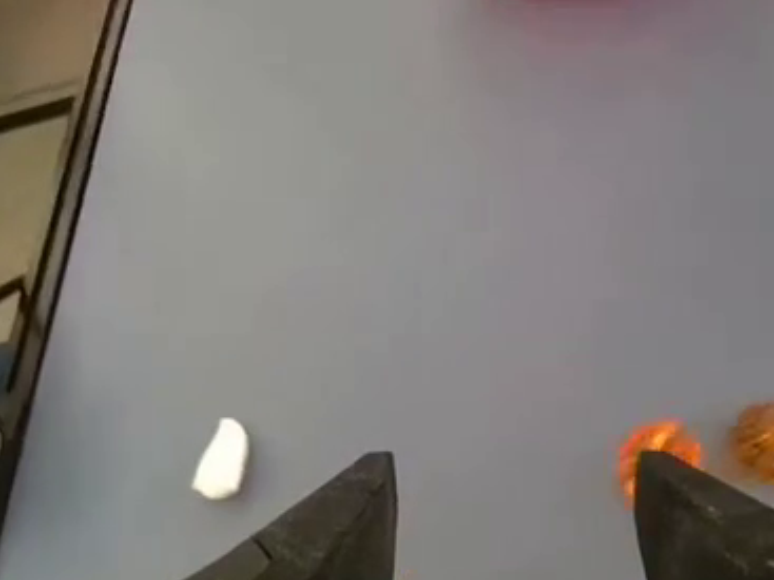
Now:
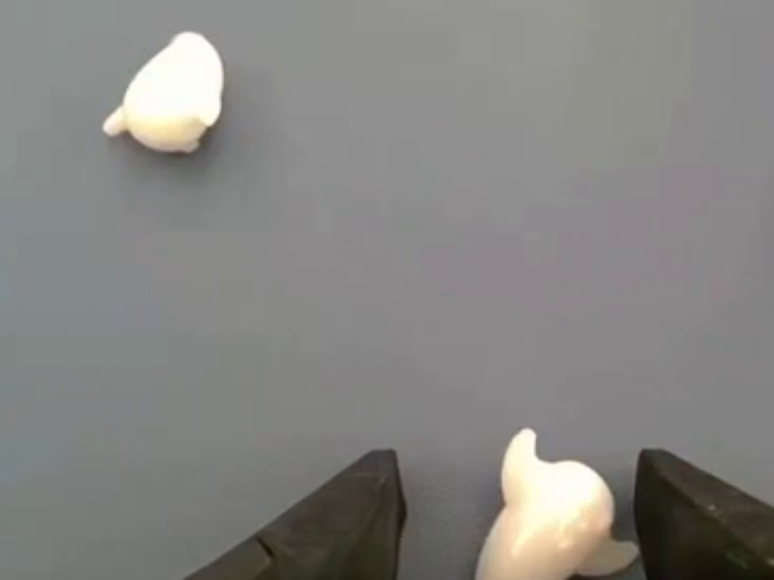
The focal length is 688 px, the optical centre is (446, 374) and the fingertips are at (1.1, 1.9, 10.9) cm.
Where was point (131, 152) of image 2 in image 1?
[205, 498]
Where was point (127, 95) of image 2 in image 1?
[200, 465]
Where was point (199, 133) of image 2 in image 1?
[234, 490]
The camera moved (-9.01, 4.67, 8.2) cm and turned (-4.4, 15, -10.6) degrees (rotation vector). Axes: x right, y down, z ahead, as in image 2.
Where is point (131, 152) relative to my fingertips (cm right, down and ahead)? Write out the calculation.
In image 1: (205, 498)
Lens distortion: small
Without the rotation = (205, 498) rotated by (4.4, -15, 10.6) degrees = (-36, 387)
Disparity in y = 387 - 152 = 235 px
Pixels from centre = 387 - 374 = 13 px
Depth = (focal length × move down - pixels from centre × move ahead) / disparity = (688 × 4.67 - 13 × 8.2) / 235 = (3212.96 - 106.6) / 235 = 3106.36 / 235 = 13.2 cm
Right of the camera = (x - centre x) × depth / focal length = (131 - 446) × 13.2 / 688 = -6.0 cm
Down from the camera = (y - centre y) × depth / focal length = (152 - 374) × 13.2 / 688 = -4.3 cm
Offset = (right, down, depth) - fingertips = (-6.0, -4.3, 13.2) - (1.1, 1.9, 10.9) = (-7.1, -6.2, 2.3) cm
Between the fingers? no
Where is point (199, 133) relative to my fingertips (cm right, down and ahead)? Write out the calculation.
In image 1: (234, 490)
Lens distortion: small
Without the rotation = (234, 490) rotated by (4.4, -15, 10.6) degrees = (2, 384)
Disparity in y = 384 - 133 = 251 px
Pixels from centre = 384 - 374 = 10 px
Depth = (focal length × move down - pixels from centre × move ahead) / disparity = (688 × 4.67 - 10 × 8.2) / 251 = (3212.96 - 82) / 251 = 3130.96 / 251 = 12.5 cm
Right of the camera = (x - centre x) × depth / focal length = (199 - 446) × 12.5 / 688 = -4.5 cm
Down from the camera = (y - centre y) × depth / focal length = (133 - 374) × 12.5 / 688 = -4.4 cm
Offset = (right, down, depth) - fingertips = (-4.5, -4.4, 12.5) - (1.1, 1.9, 10.9) = (-5.6, -6.3, 1.6) cm
Between the fingers? no
